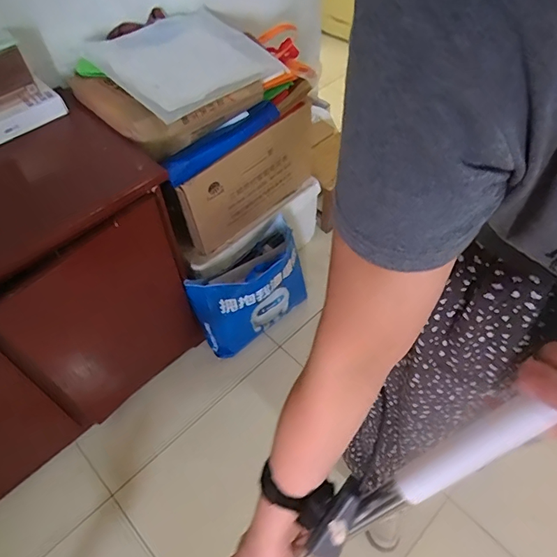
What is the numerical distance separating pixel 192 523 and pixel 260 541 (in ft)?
3.19

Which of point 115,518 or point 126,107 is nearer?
point 126,107

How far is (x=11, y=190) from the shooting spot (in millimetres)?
1091

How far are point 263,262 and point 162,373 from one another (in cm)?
45.7

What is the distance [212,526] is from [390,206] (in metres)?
1.32

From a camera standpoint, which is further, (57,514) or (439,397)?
(57,514)

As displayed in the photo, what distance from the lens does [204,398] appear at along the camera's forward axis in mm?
1321

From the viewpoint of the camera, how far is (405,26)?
15.7 centimetres

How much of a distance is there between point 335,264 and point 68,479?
3.854 feet

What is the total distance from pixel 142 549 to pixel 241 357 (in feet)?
1.87

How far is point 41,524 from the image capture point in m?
1.13

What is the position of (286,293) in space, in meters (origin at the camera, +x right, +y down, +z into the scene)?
(0.024, 0.044, 1.335)

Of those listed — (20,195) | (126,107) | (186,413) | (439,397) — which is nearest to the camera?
(439,397)

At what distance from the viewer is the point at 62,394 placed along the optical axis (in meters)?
1.12

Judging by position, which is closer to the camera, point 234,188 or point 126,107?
point 126,107

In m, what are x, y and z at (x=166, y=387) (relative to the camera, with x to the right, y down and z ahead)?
(-0.330, 0.322, 1.328)

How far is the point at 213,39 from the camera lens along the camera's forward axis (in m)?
1.30

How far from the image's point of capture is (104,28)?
123.3cm

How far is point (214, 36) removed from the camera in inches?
51.40

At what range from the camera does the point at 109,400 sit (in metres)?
1.24

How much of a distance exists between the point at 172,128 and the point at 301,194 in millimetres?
547

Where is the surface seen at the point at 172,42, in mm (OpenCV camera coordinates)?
(-286, -634, 1212)

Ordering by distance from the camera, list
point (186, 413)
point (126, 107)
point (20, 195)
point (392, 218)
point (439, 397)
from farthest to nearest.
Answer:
point (186, 413) → point (20, 195) → point (126, 107) → point (439, 397) → point (392, 218)
